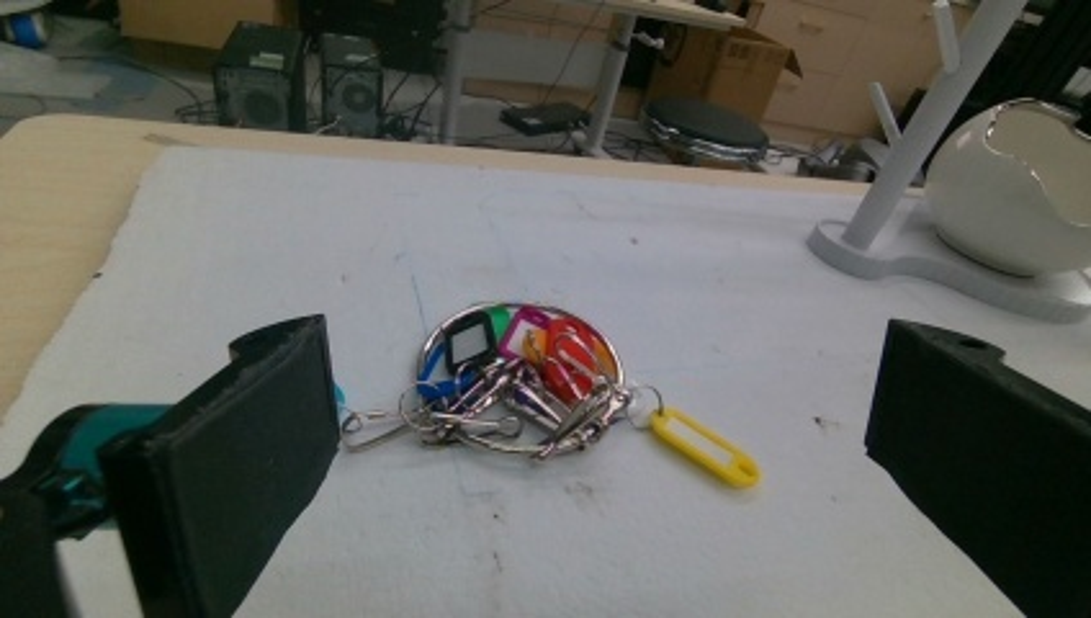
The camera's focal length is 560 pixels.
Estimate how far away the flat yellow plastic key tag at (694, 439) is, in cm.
21.3
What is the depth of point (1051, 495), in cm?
6.4
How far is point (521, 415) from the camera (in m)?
0.22
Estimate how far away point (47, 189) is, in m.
0.30
